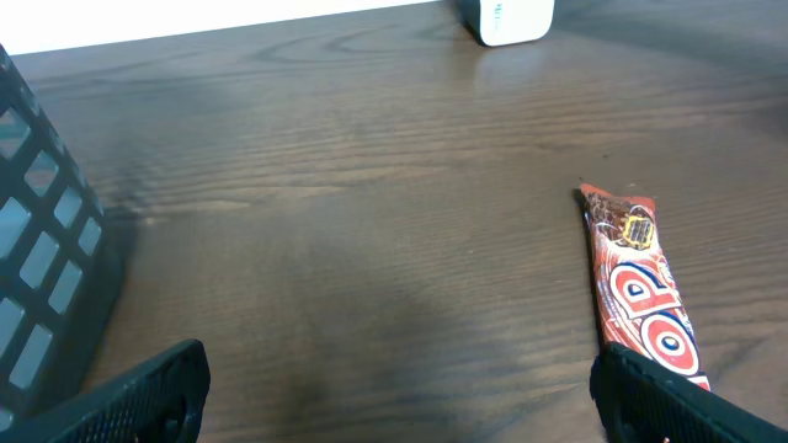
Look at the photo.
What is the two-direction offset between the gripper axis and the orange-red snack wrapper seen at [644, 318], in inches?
right: 5.3in, then down: 2.7in
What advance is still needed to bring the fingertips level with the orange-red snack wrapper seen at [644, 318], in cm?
10.0cm
